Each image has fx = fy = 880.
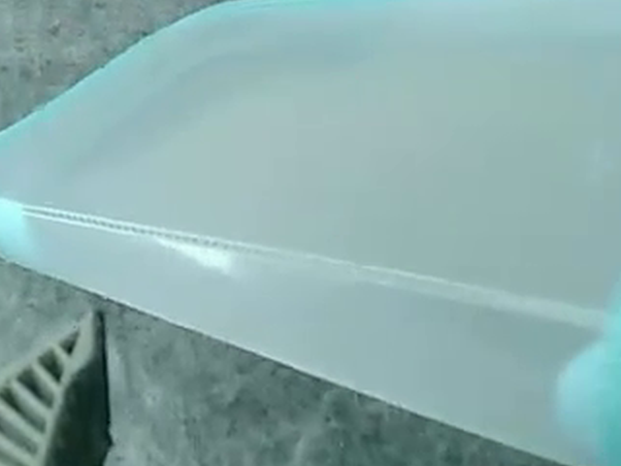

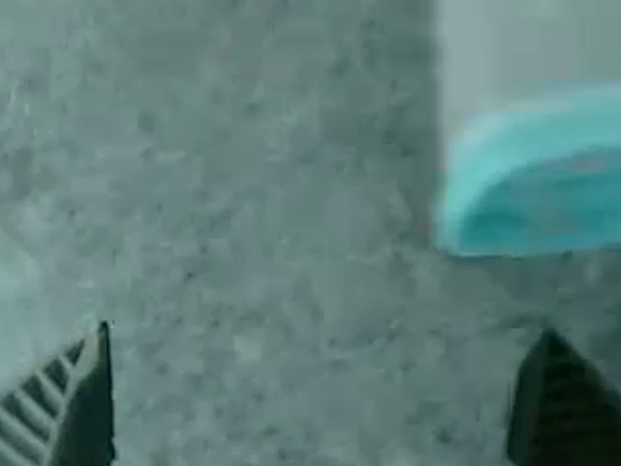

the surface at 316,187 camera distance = 24.6 cm
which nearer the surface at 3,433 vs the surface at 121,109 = The surface at 3,433
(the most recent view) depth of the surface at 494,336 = 24.0 cm
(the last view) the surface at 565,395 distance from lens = 11.2 cm
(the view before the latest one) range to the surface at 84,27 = 26.1 cm
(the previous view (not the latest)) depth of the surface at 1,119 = 24.6 cm
